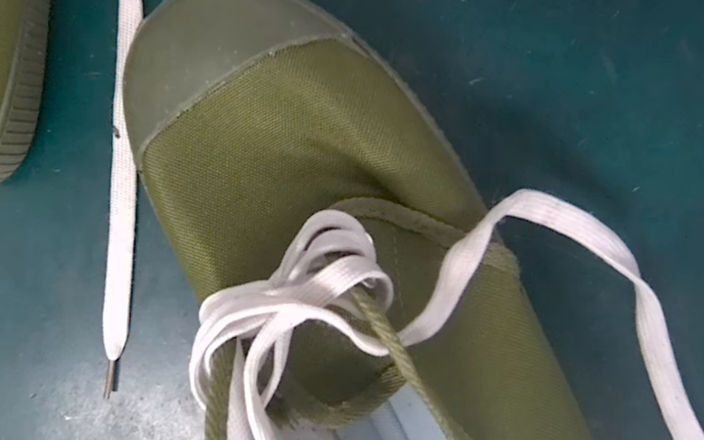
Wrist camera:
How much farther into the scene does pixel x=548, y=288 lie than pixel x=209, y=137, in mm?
46 mm.

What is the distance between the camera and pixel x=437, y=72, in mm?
246 mm.

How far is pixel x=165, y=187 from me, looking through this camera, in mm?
205 mm.

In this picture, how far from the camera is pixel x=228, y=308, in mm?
158 mm.

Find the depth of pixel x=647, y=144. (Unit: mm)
245 mm.

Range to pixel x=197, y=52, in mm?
203 mm.

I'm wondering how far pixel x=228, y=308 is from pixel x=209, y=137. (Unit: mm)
69 mm.

